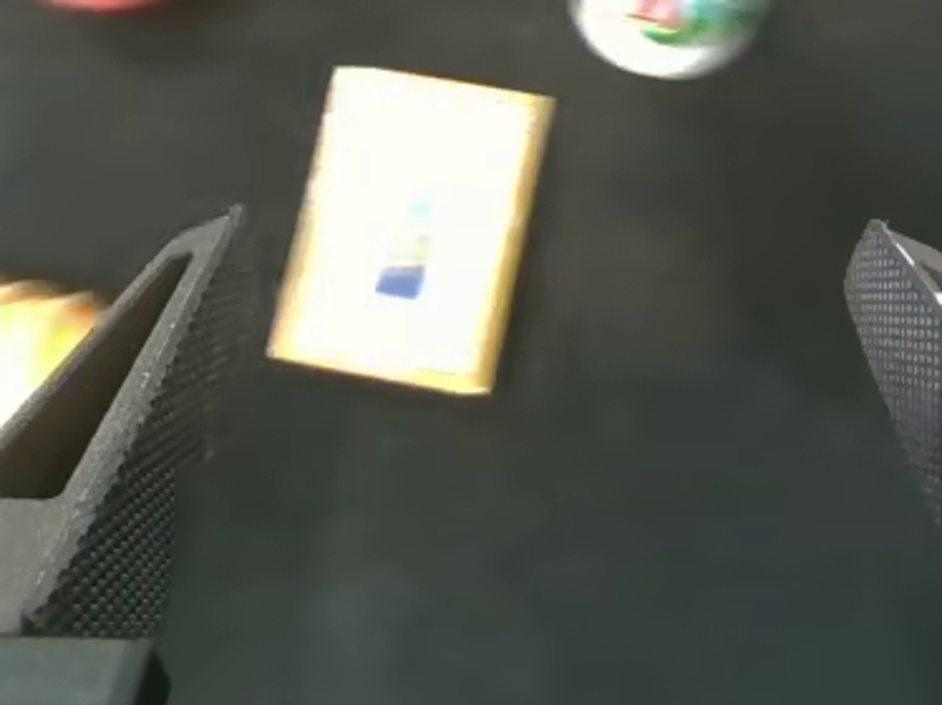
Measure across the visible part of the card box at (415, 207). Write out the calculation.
Actual size ≈ 9.6 cm
Opposite edges: (379, 379), (443, 78)
Apparent size = √((443 - 379)² + (379 - 78)²) = 308 px
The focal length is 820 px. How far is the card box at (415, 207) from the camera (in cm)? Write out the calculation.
Depth = focal length × actual size / apparent size = 820 × 9.6 / 308 = 25.6 cm
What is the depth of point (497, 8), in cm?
27.6
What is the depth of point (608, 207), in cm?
26.0
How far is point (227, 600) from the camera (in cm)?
25.2
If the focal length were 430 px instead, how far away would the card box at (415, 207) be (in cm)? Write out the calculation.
Depth = focal length × actual size / apparent size = 430 × 9.6 / 308 = 13.4 cm
